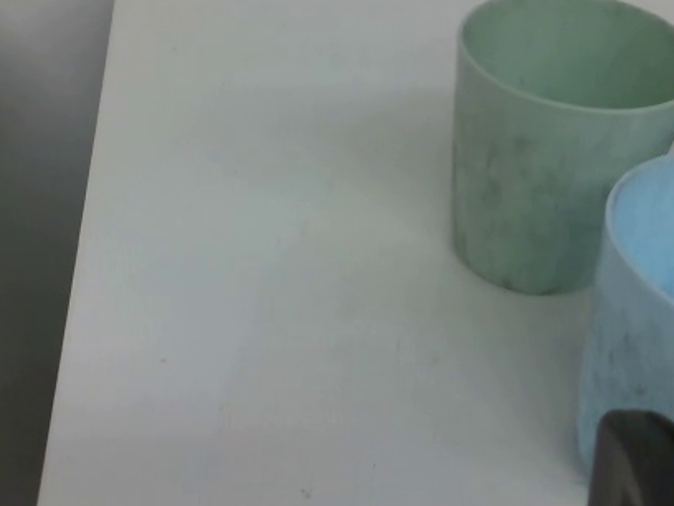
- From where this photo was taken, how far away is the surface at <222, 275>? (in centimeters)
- 37.5 centimeters
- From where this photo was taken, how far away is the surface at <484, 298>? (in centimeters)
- 37.4 centimeters
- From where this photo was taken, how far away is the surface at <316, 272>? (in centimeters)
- 38.0 centimeters
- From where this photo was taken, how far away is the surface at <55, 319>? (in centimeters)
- 80.1 centimeters
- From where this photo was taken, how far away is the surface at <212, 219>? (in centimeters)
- 40.2 centimeters
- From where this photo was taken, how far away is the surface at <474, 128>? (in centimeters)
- 33.8 centimeters
